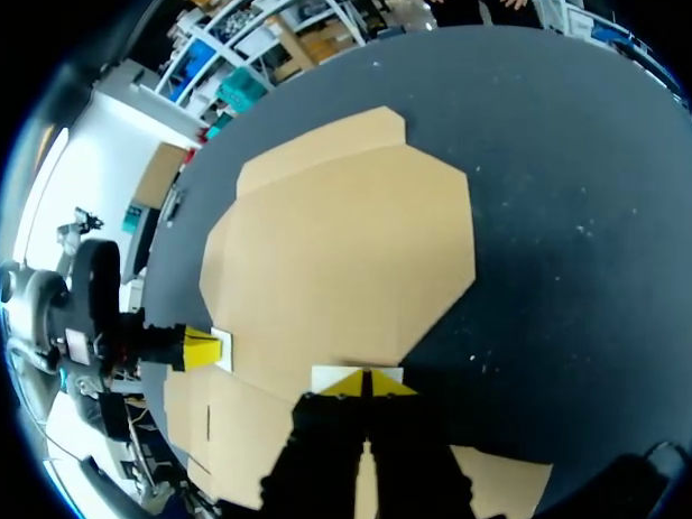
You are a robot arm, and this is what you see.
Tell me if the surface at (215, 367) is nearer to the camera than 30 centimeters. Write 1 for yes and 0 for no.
1
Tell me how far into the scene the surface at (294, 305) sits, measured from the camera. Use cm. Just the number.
15
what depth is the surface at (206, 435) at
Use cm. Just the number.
17
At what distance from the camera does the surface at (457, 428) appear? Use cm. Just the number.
8
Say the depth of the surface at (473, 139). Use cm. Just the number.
12
